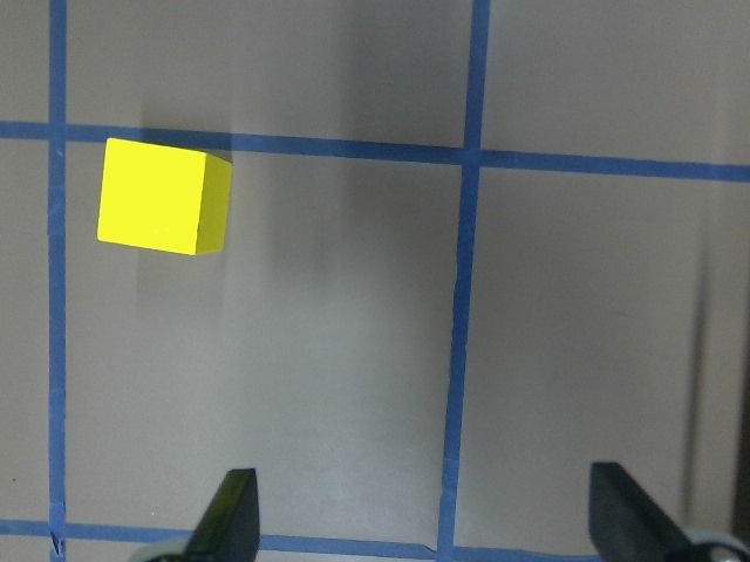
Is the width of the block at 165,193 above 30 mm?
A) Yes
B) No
A)

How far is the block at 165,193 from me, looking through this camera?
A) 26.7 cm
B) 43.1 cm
A)

